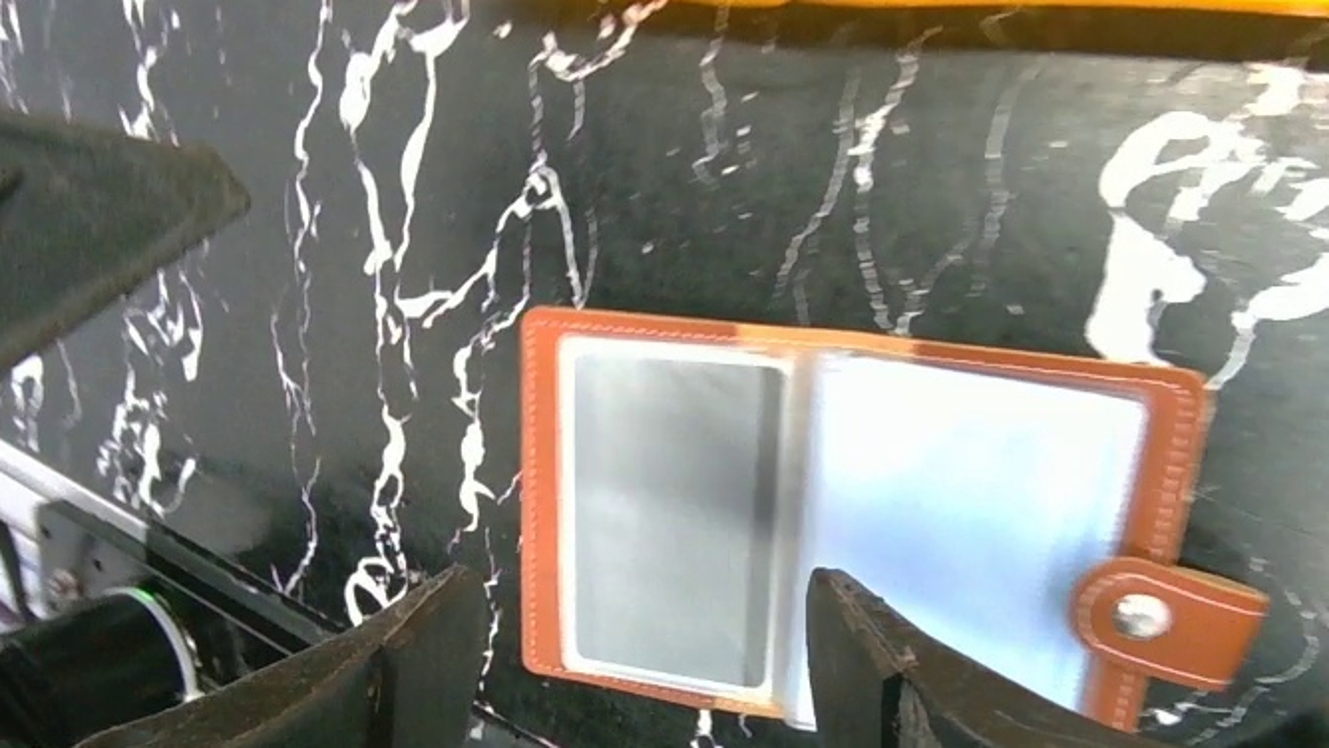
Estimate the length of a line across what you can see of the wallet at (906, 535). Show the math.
Actual size ≈ 15.8 cm
Endpoints: (521, 504), (1177, 557)
Size in the image = √((1177 - 521)² + (557 - 504)²) = 658 px
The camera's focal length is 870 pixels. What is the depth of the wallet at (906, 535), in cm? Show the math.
Distance = focal length · actual size / size in the image = 870 · 15.8 / 658 = 20.9 cm
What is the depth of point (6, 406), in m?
0.400
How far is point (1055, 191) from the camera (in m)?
0.176
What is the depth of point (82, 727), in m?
0.312
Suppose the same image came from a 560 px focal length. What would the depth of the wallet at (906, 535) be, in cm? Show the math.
Distance = focal length · actual size / size in the image = 560 · 15.8 / 658 = 13.4 cm
